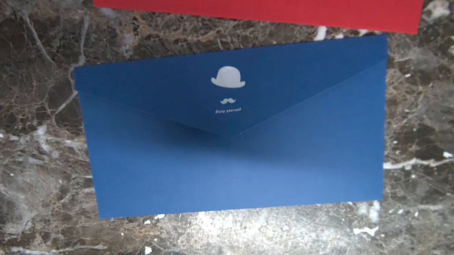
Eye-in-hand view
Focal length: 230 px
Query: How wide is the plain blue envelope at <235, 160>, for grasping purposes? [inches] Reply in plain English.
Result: The width of the plain blue envelope at <235, 160> is 4.3 inches.
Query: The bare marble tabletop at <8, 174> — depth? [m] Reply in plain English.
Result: The z-distance from the camera to the bare marble tabletop at <8, 174> is 0.184 meters.
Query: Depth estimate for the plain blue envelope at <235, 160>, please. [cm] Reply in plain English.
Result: From where the picture was taken, the plain blue envelope at <235, 160> is about 17.3 centimeters away.
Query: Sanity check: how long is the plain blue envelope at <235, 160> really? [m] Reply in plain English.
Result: The overall length of the plain blue envelope at <235, 160> works out to 0.220 meters.
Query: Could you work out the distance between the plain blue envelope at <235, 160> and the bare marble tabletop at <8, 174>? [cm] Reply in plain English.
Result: Measured in 3D, the distance from the plain blue envelope at <235, 160> to the bare marble tabletop at <8, 174> is 18.2 centimeters.
